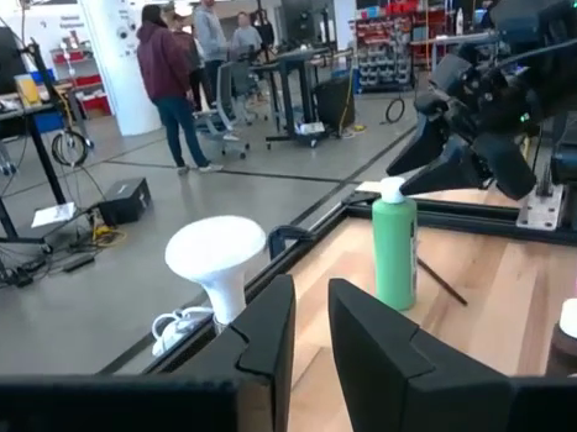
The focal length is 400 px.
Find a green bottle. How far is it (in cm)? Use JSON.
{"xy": [392, 206], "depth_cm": 44.4}
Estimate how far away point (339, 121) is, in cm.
444.1
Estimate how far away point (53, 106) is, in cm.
278.6
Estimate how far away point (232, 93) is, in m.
4.161
